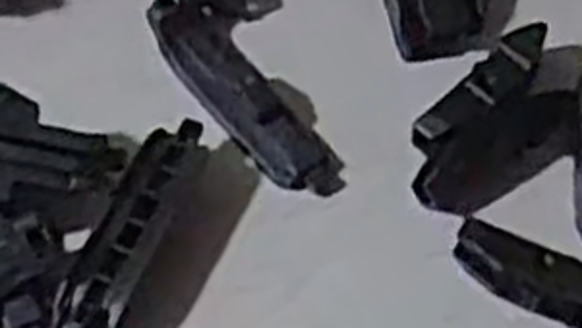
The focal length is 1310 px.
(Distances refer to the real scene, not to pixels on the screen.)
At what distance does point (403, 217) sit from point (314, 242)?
0.026 meters

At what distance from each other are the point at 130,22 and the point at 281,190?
7.8 centimetres

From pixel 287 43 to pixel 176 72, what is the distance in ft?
0.121

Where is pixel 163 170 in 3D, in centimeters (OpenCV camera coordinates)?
(-3.5, 0.2, 36.3)

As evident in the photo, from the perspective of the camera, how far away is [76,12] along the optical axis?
412 mm

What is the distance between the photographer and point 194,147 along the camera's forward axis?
36.8 centimetres

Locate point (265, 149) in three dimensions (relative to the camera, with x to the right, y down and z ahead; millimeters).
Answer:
(-7, -4, 377)

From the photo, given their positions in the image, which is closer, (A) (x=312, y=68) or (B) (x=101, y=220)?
(B) (x=101, y=220)

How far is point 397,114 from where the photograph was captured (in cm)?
39.3

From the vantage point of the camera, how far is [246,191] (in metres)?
0.376

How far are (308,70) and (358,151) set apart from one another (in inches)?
1.30

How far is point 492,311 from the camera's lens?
361 millimetres

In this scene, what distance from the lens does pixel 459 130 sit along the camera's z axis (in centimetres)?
37.4

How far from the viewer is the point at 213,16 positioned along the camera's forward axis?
39.9cm

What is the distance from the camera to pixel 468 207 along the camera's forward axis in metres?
0.370

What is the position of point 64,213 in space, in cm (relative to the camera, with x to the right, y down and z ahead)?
(-6.1, 1.3, 35.2)

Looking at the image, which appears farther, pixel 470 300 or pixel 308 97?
pixel 308 97

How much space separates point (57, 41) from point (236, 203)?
0.269 ft

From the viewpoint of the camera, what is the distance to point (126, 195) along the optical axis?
357 mm

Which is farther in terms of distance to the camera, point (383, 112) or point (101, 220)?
point (383, 112)

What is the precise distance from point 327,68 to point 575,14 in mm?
80
